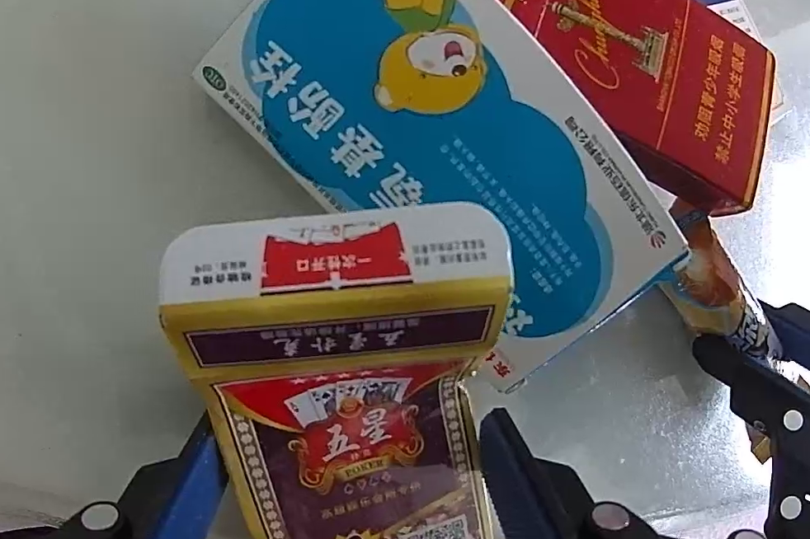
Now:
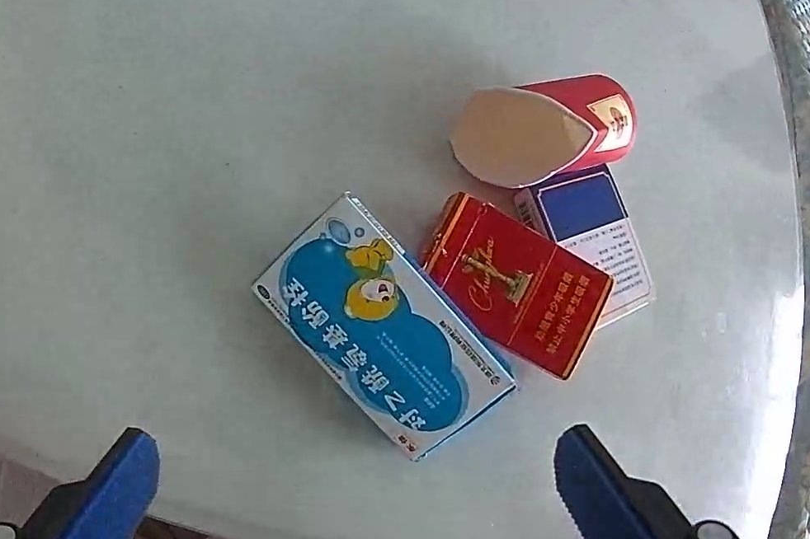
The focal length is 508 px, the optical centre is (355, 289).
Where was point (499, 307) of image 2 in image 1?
[631, 84]
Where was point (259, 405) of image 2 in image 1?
hidden
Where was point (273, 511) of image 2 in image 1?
hidden
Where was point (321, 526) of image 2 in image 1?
hidden
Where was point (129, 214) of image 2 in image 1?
out of view
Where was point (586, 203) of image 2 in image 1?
out of view
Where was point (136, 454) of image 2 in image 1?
on the gripper
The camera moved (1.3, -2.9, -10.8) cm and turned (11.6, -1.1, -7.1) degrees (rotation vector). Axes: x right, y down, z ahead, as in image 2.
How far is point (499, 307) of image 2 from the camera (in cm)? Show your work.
Match in image 1: (631, 84)
Lens distortion: too large to triangulate
Depth ≈ 22.5 cm
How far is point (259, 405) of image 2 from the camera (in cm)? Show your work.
Match in image 1: hidden, so can't triangulate
Depth ≈ 23.3 cm
